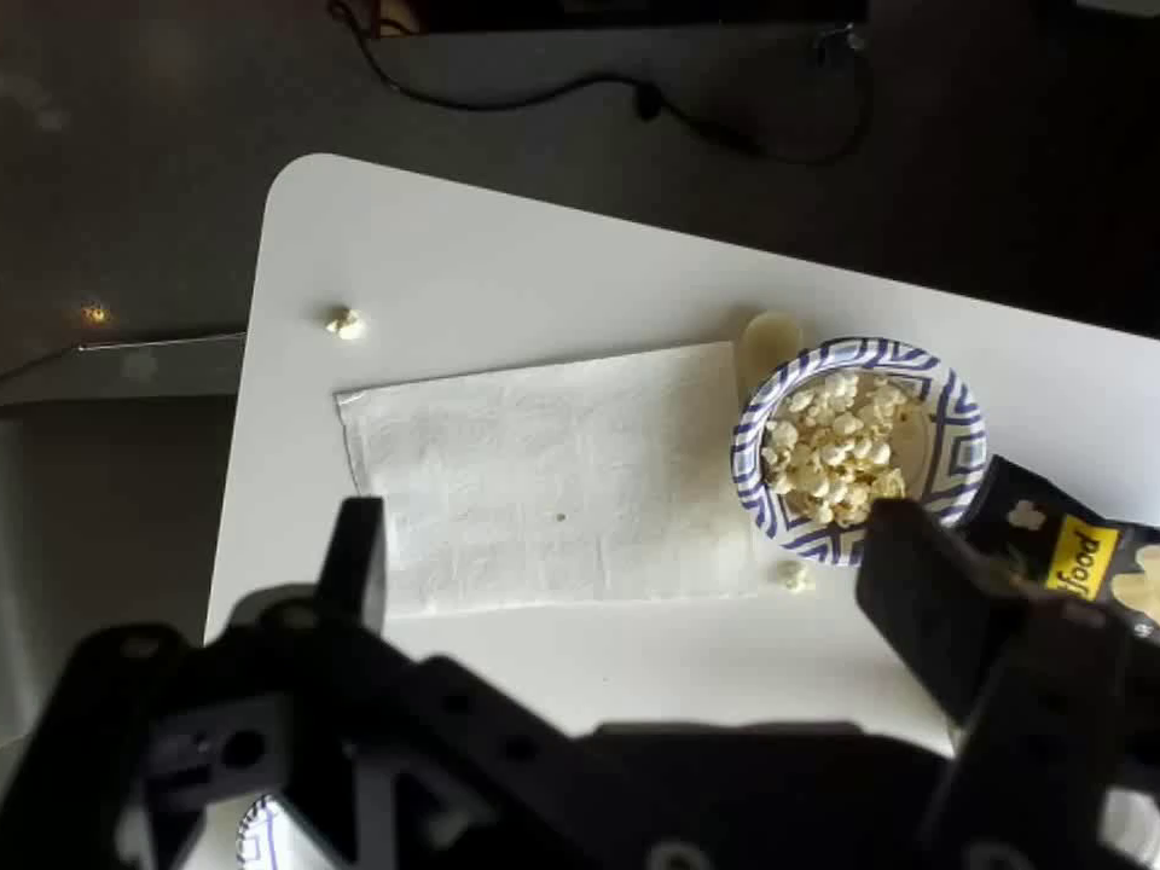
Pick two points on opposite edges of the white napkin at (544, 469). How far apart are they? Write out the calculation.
Physical size ≈ 17.7 cm
Opposite edges: (534, 367), (557, 602)
Size in the image = √((557 - 534)² + (602 - 367)²) = 236 px
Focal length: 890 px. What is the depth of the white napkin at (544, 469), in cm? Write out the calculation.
Depth = focal length × physical size / size in the image = 890 × 17.7 / 236 = 66.8 cm
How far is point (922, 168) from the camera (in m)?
1.236
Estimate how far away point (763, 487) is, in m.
0.579
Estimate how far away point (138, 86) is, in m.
1.427
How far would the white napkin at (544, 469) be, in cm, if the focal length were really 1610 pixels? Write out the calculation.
Depth = focal length × physical size / size in the image = 1610 × 17.7 / 236 = 120.8 cm
